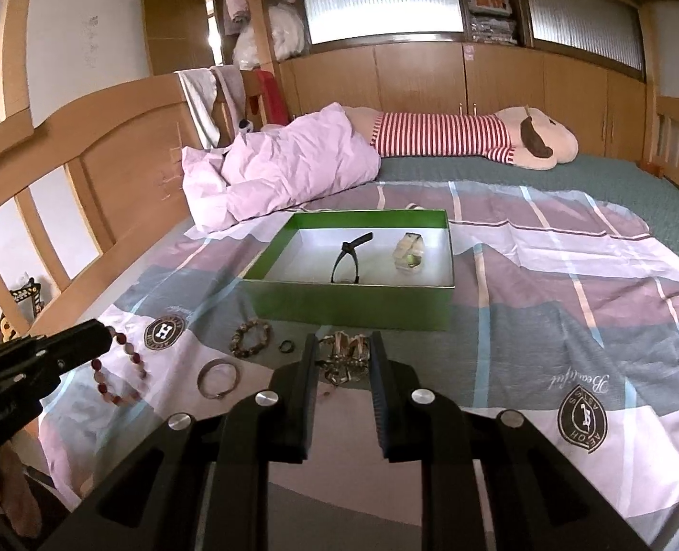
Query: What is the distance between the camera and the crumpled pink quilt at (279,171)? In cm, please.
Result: Approximately 71.0cm
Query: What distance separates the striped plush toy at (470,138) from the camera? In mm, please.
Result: Approximately 908mm
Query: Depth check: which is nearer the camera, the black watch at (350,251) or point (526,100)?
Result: The black watch at (350,251)
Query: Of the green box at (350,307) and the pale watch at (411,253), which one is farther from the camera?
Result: The pale watch
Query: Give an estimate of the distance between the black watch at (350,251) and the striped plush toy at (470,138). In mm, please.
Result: Approximately 821mm
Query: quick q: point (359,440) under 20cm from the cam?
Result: No
